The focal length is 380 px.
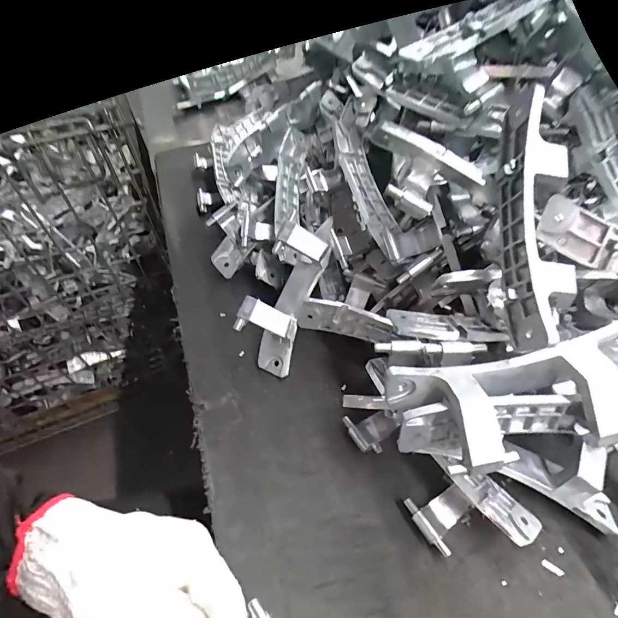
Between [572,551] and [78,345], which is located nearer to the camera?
[572,551]

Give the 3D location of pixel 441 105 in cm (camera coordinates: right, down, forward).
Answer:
(10.4, -16.0, 30.2)

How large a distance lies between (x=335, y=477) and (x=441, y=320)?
142 millimetres

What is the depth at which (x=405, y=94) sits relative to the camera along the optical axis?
1.037 feet

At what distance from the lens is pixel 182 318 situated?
390mm

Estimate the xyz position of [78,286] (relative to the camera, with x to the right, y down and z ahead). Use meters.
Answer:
(-0.409, -0.039, 0.685)

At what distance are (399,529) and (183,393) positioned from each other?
2.726 ft

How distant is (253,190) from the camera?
424mm

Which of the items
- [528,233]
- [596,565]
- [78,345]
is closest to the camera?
[528,233]

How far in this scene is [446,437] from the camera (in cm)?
22.9

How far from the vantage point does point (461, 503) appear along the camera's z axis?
0.267 m

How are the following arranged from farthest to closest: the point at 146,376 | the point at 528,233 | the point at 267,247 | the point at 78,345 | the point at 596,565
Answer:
the point at 146,376 > the point at 78,345 > the point at 267,247 > the point at 596,565 > the point at 528,233

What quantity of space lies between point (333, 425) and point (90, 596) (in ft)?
0.603

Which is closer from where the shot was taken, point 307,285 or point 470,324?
point 470,324

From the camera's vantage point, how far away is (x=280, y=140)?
15.24 inches

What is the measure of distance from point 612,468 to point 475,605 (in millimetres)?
144

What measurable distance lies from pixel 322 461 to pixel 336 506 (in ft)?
0.110

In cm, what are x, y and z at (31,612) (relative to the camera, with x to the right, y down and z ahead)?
(-17.1, 18.7, 23.7)

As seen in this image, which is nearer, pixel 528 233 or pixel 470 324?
pixel 528 233

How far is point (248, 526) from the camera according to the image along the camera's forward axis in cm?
27.3

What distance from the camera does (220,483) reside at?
290 millimetres

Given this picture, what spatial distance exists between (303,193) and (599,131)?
0.804ft

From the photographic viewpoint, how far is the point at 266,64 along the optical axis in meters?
0.676
